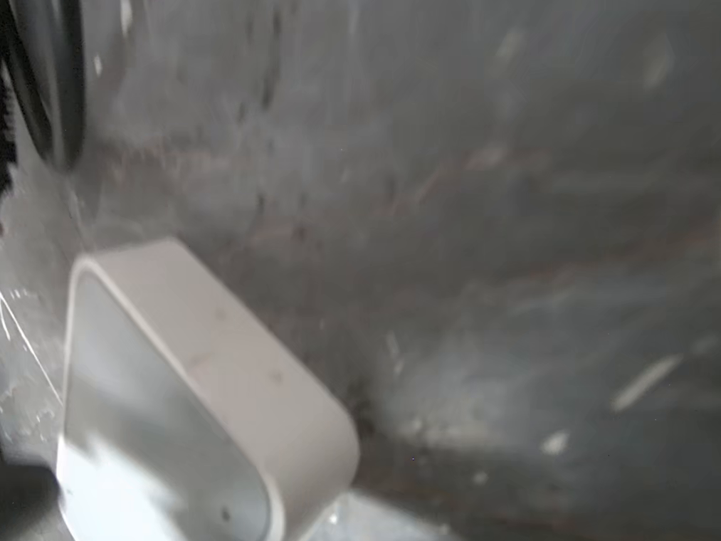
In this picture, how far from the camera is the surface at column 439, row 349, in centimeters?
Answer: 7.6 cm
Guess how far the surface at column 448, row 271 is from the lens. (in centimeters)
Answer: 7.3 cm
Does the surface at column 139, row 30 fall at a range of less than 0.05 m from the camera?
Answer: no
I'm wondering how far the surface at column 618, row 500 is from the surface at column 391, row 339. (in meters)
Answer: 0.035 m
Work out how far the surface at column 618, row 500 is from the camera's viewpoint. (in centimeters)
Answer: 6.7 cm
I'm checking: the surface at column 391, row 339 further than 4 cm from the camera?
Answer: yes
